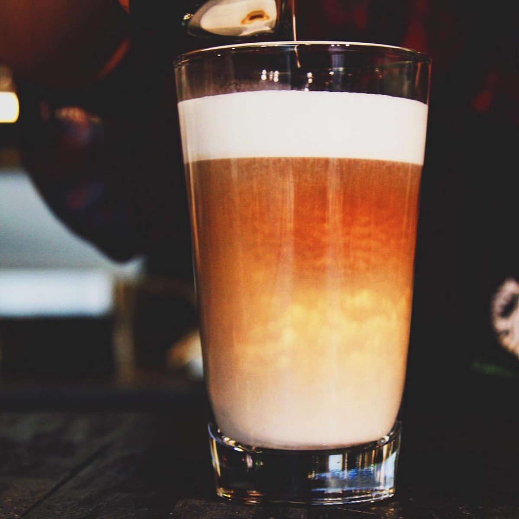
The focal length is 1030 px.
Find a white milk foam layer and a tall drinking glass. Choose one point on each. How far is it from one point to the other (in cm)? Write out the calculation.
White milk foam layer: pixel (303, 125), depth ≈ 32.3 cm
Tall drinking glass: pixel (302, 259), depth ≈ 32.7 cm
Difference across the image ≈ 4.2 cm
Depth difference = 32.7 - 32.3 = 0.4 cm
Total distance = √(difference across the image² + depth difference²) = √(4.2² + 0.4²) = 4.2 cm
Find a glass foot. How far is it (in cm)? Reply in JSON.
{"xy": [305, 472], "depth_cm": 32.6}
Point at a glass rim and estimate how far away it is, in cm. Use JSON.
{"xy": [293, 46], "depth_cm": 32.3}
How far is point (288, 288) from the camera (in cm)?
32.8
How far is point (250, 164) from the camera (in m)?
0.328
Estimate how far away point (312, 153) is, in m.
0.324
